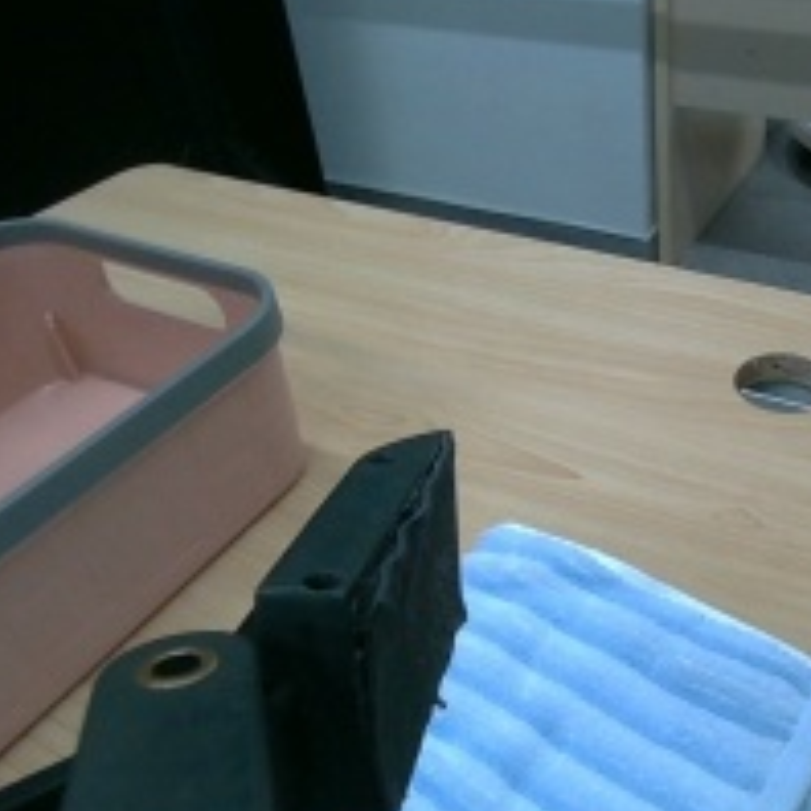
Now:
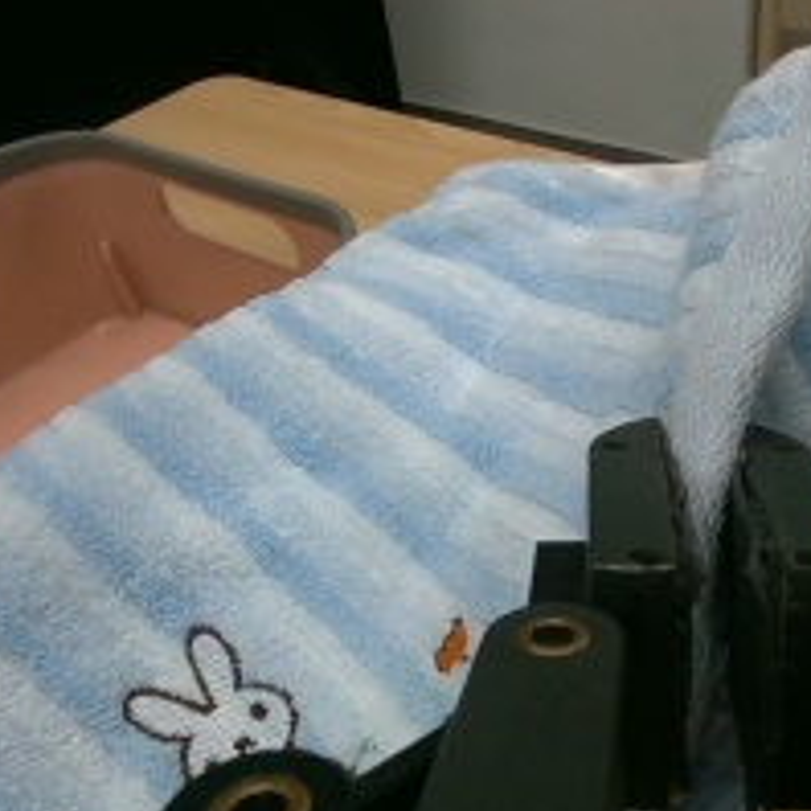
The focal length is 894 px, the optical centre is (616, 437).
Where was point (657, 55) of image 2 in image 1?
[563, 132]
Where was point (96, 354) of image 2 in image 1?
[41, 413]
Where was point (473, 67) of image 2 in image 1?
[390, 147]
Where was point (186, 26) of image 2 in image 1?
[108, 115]
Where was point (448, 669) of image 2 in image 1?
hidden
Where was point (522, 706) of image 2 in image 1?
on the gripper
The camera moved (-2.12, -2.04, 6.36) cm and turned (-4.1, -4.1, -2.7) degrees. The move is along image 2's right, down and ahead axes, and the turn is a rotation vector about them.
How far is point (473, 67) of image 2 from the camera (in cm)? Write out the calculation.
In image 1: (390, 147)
Lens distortion: small
Without the rotation = (390, 147) rotated by (4.1, 4.1, 2.7) degrees = (467, 70)
Shift in x = 467 - 473 = -6 px, too small to triangulate
Depth ~ 163.2 cm
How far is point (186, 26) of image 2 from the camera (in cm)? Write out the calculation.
In image 1: (108, 115)
Lens distortion: small
Without the rotation = (108, 115) rotated by (4.1, 4.1, 2.7) degrees = (193, 32)
Shift in x = 193 - 186 = 7 px, too small to triangulate
Depth ~ 135.9 cm
